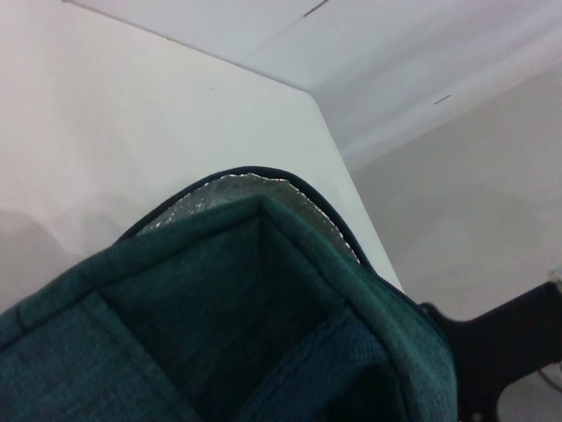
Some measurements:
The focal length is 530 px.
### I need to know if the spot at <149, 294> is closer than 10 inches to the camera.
Yes.

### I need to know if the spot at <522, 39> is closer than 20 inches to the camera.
No.

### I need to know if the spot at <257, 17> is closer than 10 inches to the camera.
No.

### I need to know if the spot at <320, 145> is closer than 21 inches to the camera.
No.

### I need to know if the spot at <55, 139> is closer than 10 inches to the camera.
No.

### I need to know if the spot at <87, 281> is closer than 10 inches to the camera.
Yes.

